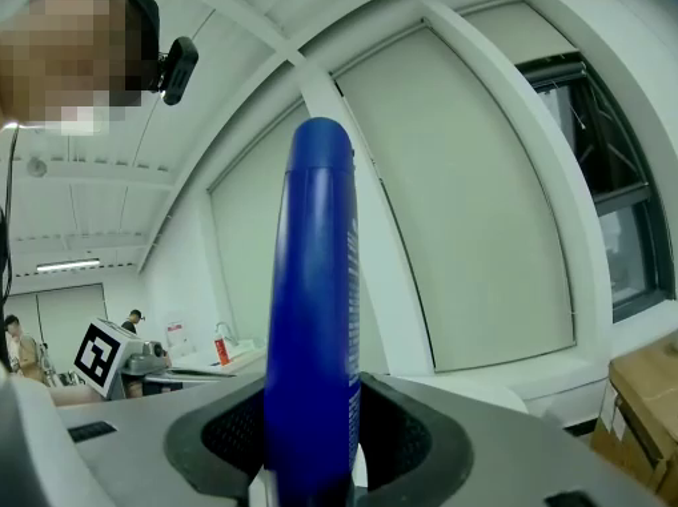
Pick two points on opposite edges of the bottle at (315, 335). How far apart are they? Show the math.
Real size ≈ 3.2 cm
Opposite edges: (269, 335), (357, 335)
Size in pixels = 357 - 269 = 88 px
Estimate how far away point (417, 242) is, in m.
1.024
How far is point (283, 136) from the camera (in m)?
1.475
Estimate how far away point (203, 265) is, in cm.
204.6
